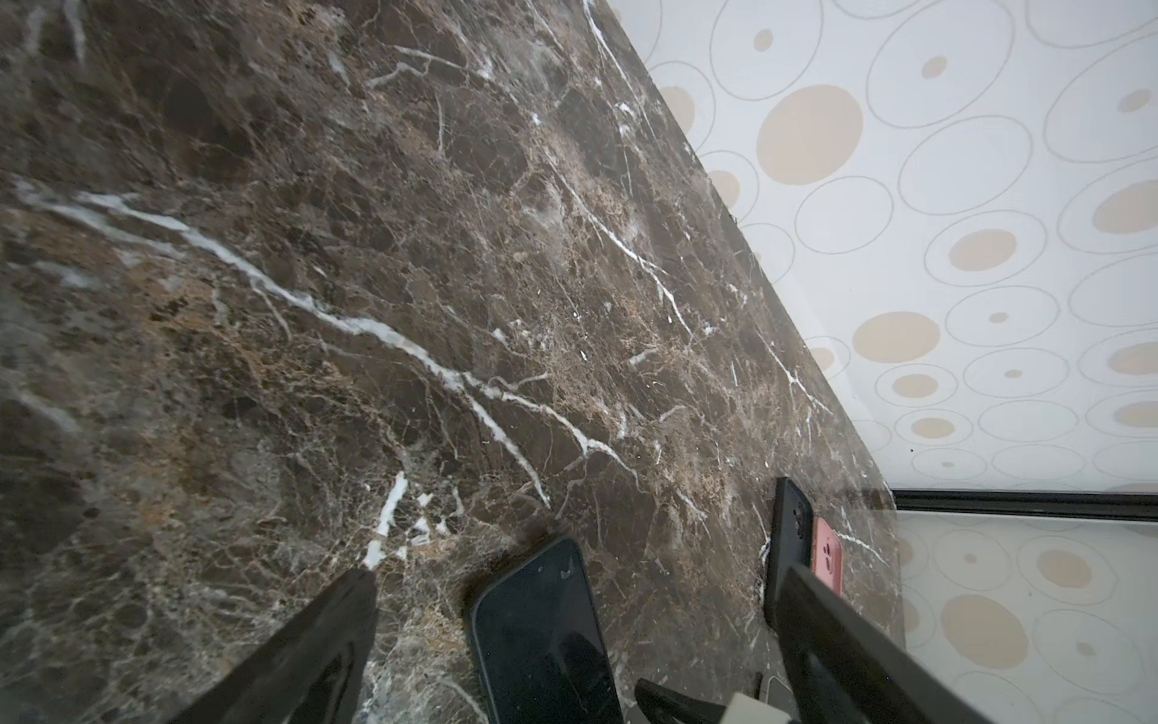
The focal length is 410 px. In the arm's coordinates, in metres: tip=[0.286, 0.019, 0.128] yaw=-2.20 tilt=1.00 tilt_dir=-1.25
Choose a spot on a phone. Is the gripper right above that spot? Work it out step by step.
Phone: pixel (538, 625)
Where the gripper would land: (384, 547)
Gap right in the picture ~ 0.081 m
Gap up in the picture ~ -0.043 m
Picture right, in the arm's axes = (cos(yaw), sin(yaw)) = (cos(-2.20), sin(-2.20)) = (-0.589, -0.808)
Picture up, in the arm's axes = (-sin(yaw), cos(yaw)) = (0.808, -0.589)
Move = gap right * picture right + gap up * picture up = 0.081 * (-0.589, -0.808) + (-0.043) * (0.808, -0.589) = (-0.082, -0.040) m
Goal = tip + move = (0.286, 0.019) + (-0.082, -0.040) = (0.204, -0.021) m
Length of the move = sqrt((-0.082)**2 + (-0.040)**2) = 0.091 m
Lined up (within 0.02 m)? 0.091 >= 0.02, so no
